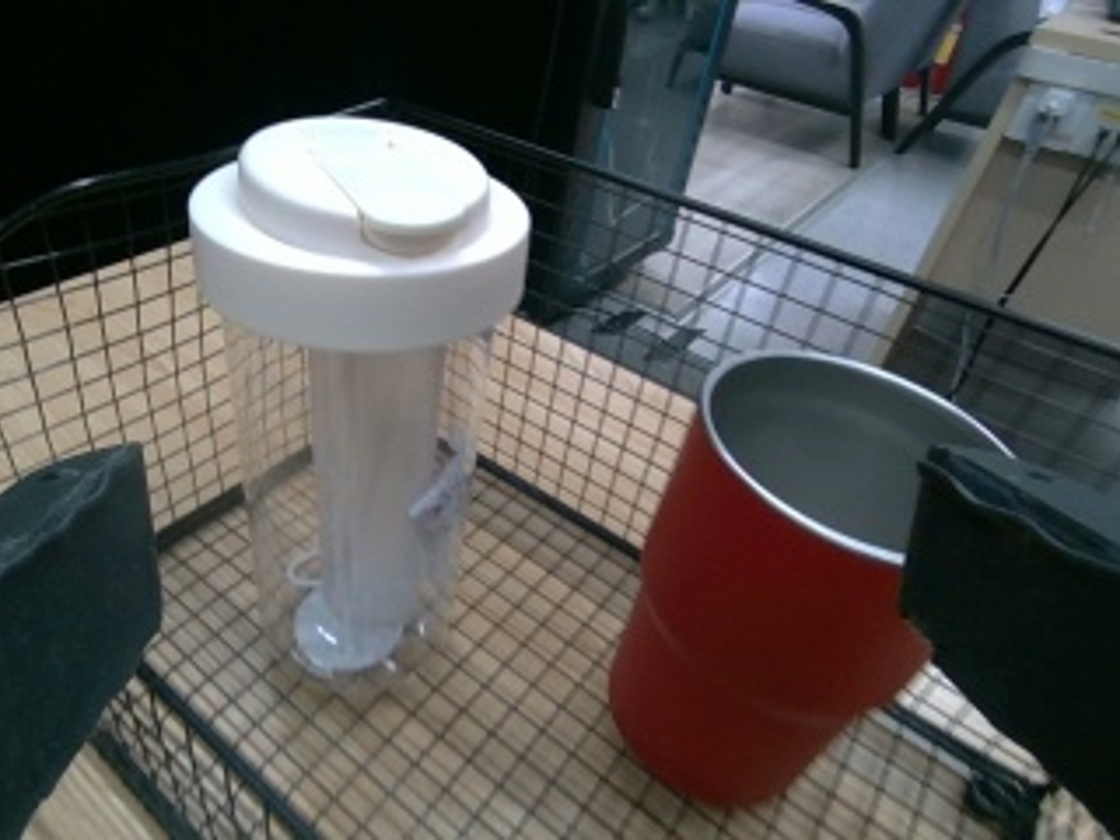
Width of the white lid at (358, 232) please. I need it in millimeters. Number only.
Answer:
77
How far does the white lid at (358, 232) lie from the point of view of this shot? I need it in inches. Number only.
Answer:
6.4
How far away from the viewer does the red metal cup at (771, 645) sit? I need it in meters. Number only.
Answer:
0.187
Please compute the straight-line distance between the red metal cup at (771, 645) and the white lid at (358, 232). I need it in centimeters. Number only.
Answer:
13.9
